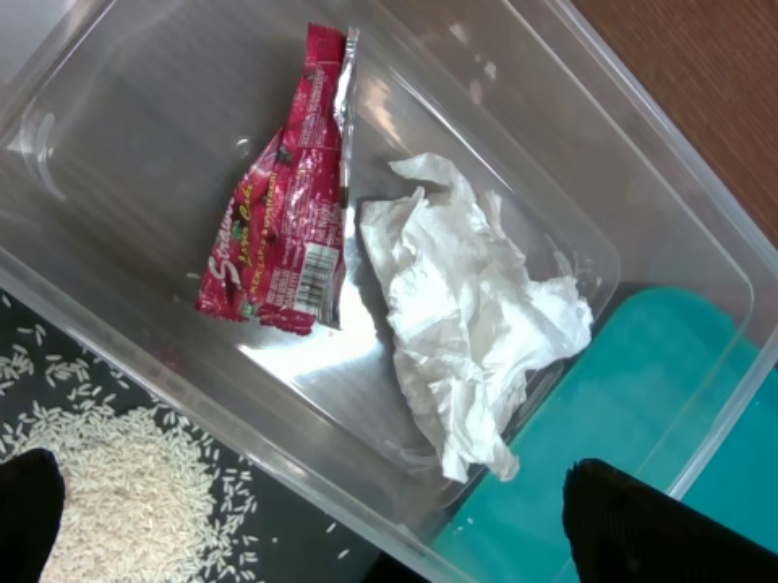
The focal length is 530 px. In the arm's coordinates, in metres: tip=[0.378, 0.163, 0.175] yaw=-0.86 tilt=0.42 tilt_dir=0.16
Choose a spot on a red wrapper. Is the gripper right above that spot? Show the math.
Red wrapper: pixel (273, 277)
Going straight down, the gripper lands at: (238, 323)
Offset right in the image ~ 0.015 m
Offset up in the image ~ 0.025 m
Image right, in the arm's axes = (cos(yaw), sin(yaw)) = (cos(-0.86), sin(-0.86)) = (0.652, -0.758)
Image up, in the arm's axes = (-sin(yaw), cos(yaw)) = (0.758, 0.652)
Move = offset right * image right + offset up * image up = 0.015 * (0.652, -0.758) + 0.025 * (0.758, 0.652) = (0.029, 0.005) m
Goal = tip + move = (0.378, 0.163) + (0.029, 0.005) = (0.407, 0.168) m
Distance to move = sqrt(0.029**2 + 0.005**2) = 0.029 m
Lined up (within 0.02 m)? 0.029 >= 0.02, so no
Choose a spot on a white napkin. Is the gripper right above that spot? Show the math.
White napkin: pixel (488, 324)
Going straight down, the gripper lands at: (238, 323)
Offset right in the image ~ 0.117 m
Offset up in the image ~ 0.003 m
Image right, in the arm's axes = (cos(yaw), sin(yaw)) = (cos(-0.86), sin(-0.86)) = (0.652, -0.758)
Image up, in the arm's axes = (-sin(yaw), cos(yaw)) = (0.758, 0.652)
Move = offset right * image right + offset up * image up = 0.117 * (0.652, -0.758) + 0.003 * (0.758, 0.652) = (0.079, -0.087) m
Goal = tip + move = (0.378, 0.163) + (0.079, -0.087) = (0.457, 0.076) m
Distance to move = sqrt(0.079**2 + (-0.087)**2) = 0.118 m
Lined up (within 0.02 m)? 0.118 >= 0.02, so no
